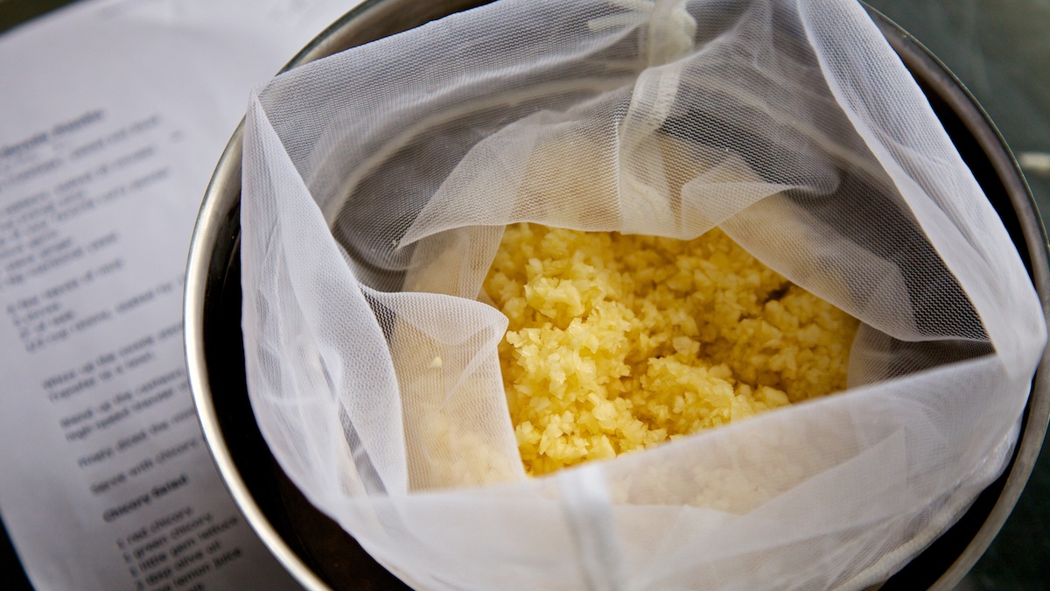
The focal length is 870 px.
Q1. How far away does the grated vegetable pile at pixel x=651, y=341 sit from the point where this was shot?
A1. 9.7 inches.

